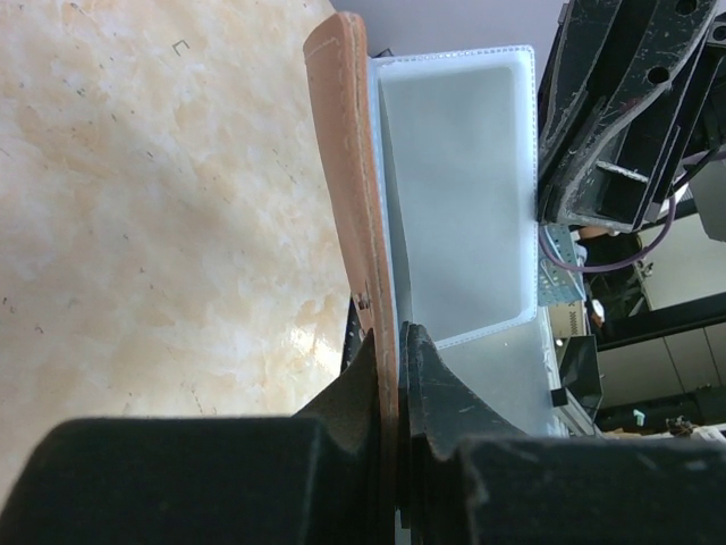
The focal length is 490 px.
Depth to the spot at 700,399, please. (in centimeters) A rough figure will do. roughly 387 centimeters
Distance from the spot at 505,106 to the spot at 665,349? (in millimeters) roughly 4636 millimeters
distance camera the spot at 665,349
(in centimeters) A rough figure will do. roughly 397 centimeters
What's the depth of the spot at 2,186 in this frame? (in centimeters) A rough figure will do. roughly 21 centimeters
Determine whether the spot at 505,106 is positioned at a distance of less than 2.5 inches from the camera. no
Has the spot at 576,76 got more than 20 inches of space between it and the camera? no
